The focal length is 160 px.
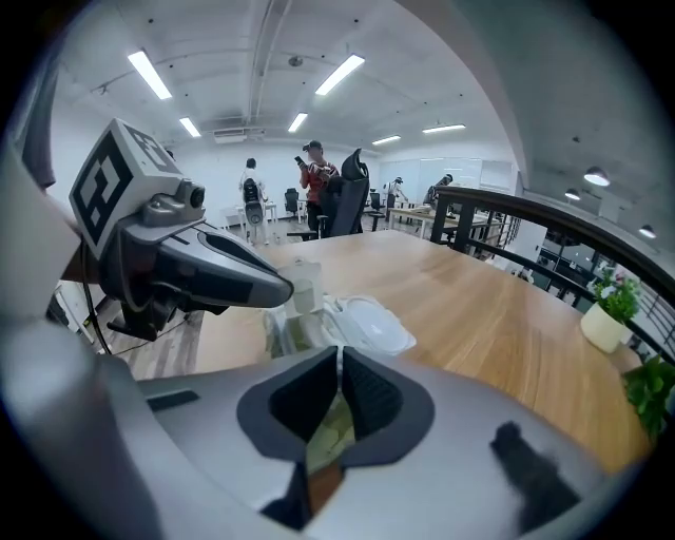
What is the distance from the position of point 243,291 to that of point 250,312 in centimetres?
19.1

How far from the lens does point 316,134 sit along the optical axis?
14.468 ft

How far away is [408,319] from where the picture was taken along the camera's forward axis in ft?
0.829

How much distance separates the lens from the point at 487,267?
43.9cm

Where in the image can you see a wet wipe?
(307, 284)

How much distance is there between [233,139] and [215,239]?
5907mm

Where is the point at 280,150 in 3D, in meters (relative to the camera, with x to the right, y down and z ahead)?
(-1.970, -3.981, 4.376)

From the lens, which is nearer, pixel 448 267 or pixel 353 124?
pixel 448 267

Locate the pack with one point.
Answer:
(329, 419)

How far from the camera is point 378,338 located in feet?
0.511

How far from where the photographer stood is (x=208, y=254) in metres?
0.089

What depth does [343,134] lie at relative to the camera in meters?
4.627

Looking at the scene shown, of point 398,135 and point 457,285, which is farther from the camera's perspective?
point 398,135

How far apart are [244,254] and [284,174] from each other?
593.8 centimetres

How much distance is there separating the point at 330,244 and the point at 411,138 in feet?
20.222

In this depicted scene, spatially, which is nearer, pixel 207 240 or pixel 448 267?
pixel 207 240

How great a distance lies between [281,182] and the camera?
486.3 cm

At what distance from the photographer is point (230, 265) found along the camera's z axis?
96 mm

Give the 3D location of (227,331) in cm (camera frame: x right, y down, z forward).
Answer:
(-17.8, 9.8, 21.4)
